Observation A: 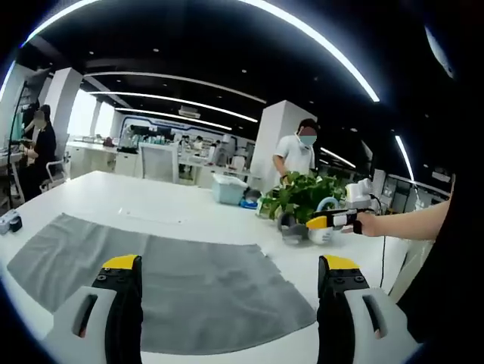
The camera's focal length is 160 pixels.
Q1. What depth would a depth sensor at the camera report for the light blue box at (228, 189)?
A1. 91.1 cm

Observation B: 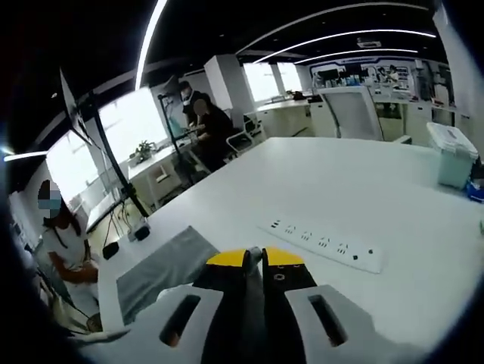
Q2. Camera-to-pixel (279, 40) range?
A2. 342.4 cm

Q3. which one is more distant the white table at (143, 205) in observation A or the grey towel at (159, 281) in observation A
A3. the white table

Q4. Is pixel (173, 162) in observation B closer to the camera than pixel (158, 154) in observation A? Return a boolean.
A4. false

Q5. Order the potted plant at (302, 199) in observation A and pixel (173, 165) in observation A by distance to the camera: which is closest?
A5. the potted plant at (302, 199) in observation A

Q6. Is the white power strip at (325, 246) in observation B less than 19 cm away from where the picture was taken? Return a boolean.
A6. false

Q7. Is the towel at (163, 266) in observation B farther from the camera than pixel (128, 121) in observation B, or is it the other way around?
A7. pixel (128, 121) in observation B

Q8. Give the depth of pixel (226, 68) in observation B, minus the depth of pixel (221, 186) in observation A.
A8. 256.9 cm

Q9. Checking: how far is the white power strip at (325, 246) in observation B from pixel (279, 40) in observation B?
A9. 526.3 cm

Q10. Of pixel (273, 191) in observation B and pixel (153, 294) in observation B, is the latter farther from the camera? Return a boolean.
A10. false

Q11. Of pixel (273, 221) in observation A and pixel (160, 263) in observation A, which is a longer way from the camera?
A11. pixel (273, 221) in observation A

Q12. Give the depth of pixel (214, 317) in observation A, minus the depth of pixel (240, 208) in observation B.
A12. -25.5 cm

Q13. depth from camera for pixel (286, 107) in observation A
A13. 318.4 cm

